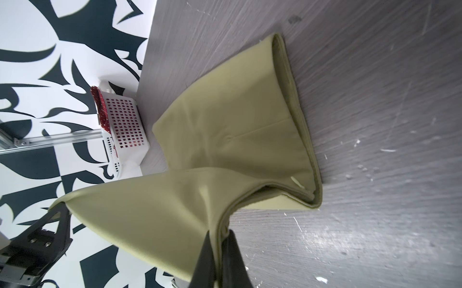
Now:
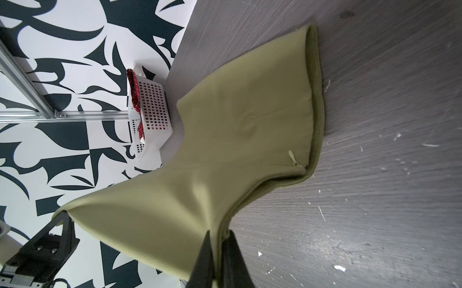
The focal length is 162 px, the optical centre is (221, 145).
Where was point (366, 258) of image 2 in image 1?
[344, 268]
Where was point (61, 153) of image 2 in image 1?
[27, 185]
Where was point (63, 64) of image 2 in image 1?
[15, 88]
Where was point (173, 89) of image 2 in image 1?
[144, 102]
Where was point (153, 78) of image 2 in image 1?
[123, 92]
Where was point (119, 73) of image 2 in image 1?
[83, 92]
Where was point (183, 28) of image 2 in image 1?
[146, 39]
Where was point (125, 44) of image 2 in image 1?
[85, 61]
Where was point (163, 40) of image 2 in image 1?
[127, 53]
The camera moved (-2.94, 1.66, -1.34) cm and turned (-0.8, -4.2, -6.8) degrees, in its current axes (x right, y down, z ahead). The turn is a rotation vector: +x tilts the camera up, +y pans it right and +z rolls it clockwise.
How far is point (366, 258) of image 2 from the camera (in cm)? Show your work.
Match in image 1: (344, 268)
Lens distortion: small, but non-square pixels can throw off triangulation
Depth ≈ 16.1 cm
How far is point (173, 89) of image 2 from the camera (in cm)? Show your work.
Match in image 1: (144, 102)
Lens distortion: small
Without the rotation = (144, 102) rotated by (0.8, 4.2, 6.8) degrees = (163, 93)
Shift in x = 163 - 173 = -10 px
Pixels from centre = 163 - 221 = -58 px
Depth = (focal length · move right - pixels from centre · move ahead) / shift = (162 · (-2.94) - (-58) · (-1.34)) / (-10) = (-476.28 - 77.72) / (-10) = -554 / (-10) = 55.4 cm
